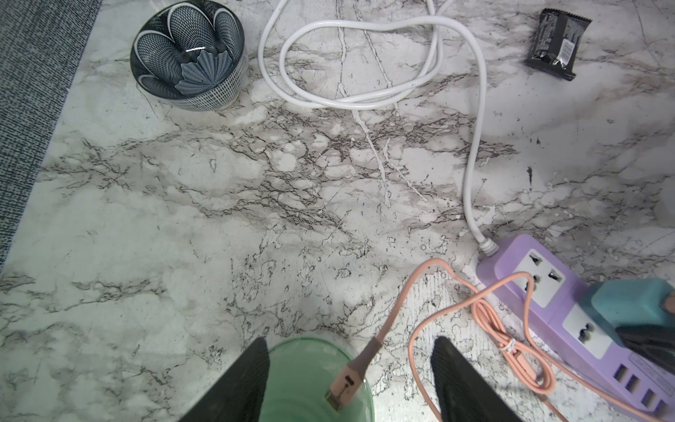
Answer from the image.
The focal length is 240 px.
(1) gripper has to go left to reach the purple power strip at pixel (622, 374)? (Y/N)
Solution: N
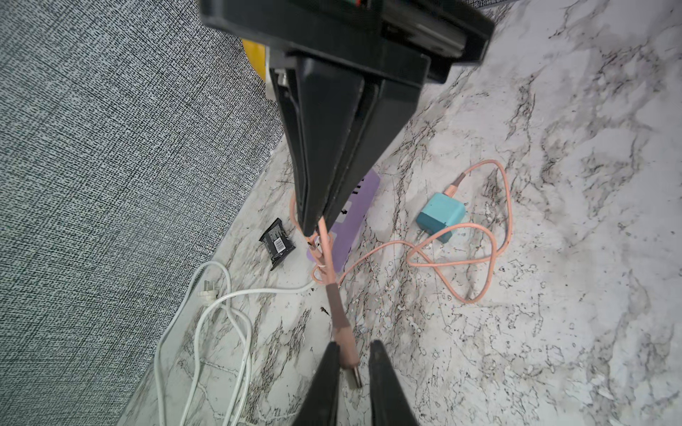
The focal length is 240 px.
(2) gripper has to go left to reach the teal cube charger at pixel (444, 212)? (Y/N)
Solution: N
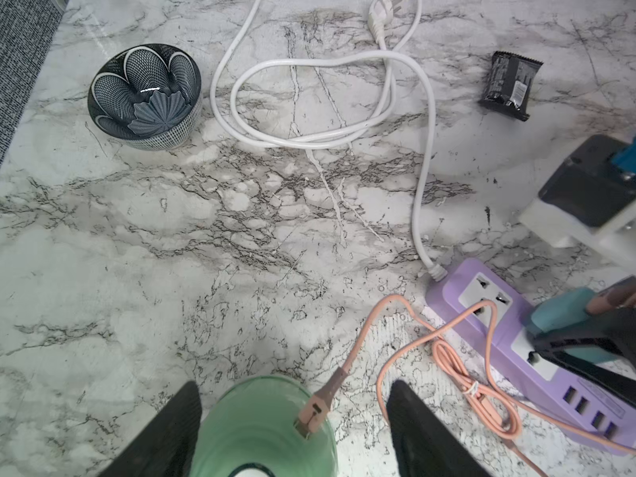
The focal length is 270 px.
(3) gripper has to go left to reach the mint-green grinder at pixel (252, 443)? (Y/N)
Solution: Y
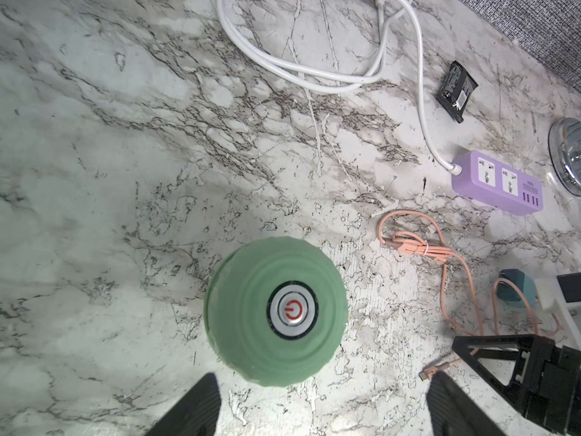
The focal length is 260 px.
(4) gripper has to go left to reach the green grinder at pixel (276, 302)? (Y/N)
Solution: Y
